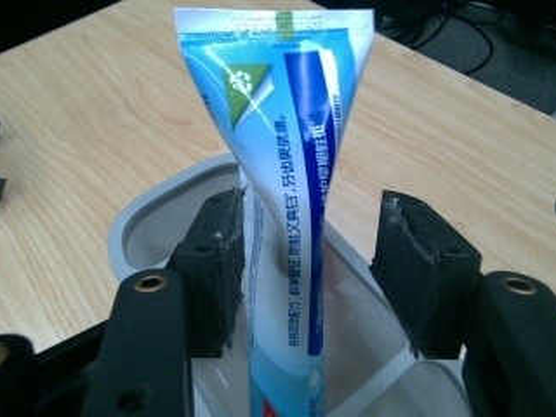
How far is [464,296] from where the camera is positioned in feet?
0.25

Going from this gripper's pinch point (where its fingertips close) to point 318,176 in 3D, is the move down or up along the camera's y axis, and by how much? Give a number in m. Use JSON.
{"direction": "up", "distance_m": 0.018}

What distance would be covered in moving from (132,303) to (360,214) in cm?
23.7

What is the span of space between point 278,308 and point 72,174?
268mm

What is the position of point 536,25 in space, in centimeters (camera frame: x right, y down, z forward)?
(85.1, -60.4, 123.1)

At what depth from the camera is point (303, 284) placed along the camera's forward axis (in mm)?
117

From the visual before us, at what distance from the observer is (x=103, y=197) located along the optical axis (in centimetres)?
30.2

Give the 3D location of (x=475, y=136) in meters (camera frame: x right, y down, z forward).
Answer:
(0.172, -0.063, 0.327)

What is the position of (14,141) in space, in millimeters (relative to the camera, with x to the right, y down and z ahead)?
(-240, -61, 342)

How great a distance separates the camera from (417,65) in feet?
1.26

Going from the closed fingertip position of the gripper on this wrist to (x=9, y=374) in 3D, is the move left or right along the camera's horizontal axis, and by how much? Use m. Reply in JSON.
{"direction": "left", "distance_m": 0.048}

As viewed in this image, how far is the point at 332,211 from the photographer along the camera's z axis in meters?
0.29

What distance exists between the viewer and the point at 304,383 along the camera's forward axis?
0.12 meters

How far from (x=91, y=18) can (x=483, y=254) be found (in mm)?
497

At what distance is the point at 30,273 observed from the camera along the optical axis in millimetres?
267

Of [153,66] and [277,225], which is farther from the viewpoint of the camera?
[153,66]

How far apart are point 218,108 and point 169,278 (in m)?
0.05

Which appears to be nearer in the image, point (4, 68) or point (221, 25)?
point (221, 25)

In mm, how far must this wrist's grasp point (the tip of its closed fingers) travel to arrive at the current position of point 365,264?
36

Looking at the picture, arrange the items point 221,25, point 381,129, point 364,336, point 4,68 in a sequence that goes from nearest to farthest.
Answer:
point 221,25, point 364,336, point 381,129, point 4,68

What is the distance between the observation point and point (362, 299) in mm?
140

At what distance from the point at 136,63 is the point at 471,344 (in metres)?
0.42

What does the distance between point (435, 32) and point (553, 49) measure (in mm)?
436

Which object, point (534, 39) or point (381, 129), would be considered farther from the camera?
point (534, 39)

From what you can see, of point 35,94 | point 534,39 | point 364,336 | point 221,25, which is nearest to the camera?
point 221,25

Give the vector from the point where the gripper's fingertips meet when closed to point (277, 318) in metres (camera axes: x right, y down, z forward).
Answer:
(-0.010, 0.028, 0.011)

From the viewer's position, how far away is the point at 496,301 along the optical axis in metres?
0.07
